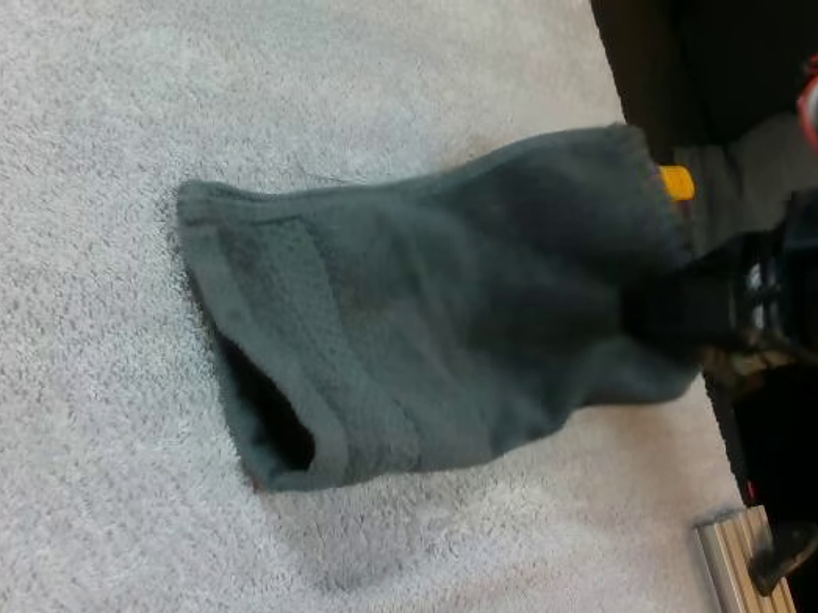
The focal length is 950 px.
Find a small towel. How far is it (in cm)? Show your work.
Location: (424, 324)
Edge pixels: (425, 178), (464, 464)
Size in pixels = sqrt((464 - 425)^2 + (464 - 178)^2) = 289 px
Real size: about 13.8 cm
Distance = focal length * real size / size in pixels = 950 * 13.8 / 289 = 45.4 cm
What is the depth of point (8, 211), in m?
0.300
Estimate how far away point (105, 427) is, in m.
0.305
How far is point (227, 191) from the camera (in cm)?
36.7
